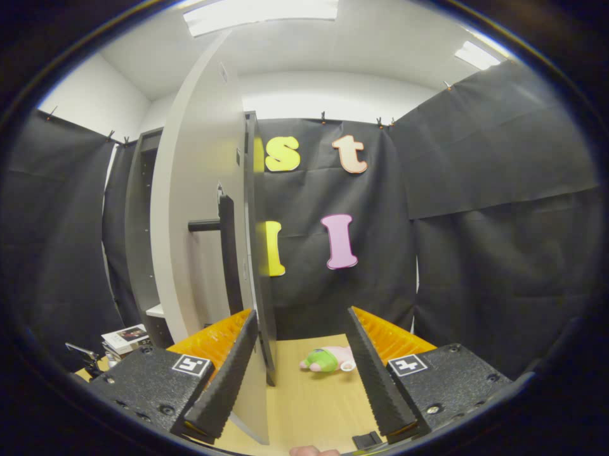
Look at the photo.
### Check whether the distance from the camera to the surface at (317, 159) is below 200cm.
yes

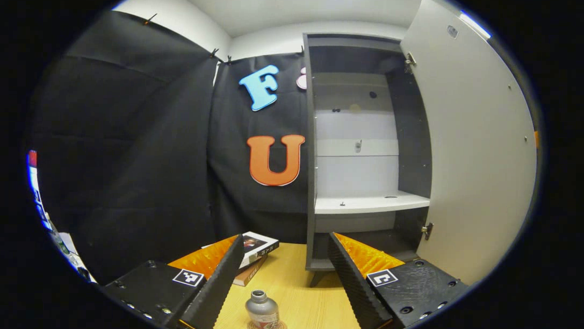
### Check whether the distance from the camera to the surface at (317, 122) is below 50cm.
no

